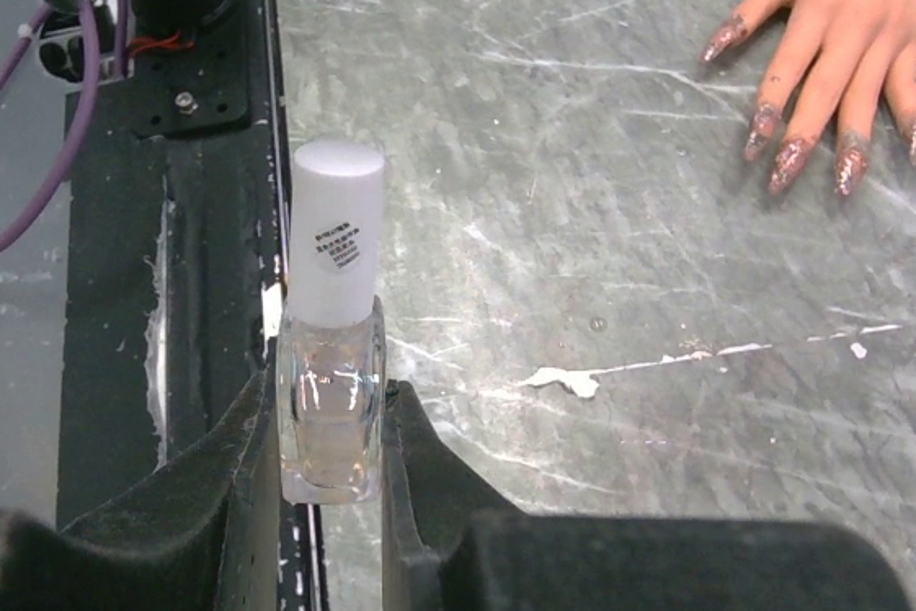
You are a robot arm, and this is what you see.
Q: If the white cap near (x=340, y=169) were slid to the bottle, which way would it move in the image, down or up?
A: down
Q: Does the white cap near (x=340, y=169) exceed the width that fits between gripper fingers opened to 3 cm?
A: no
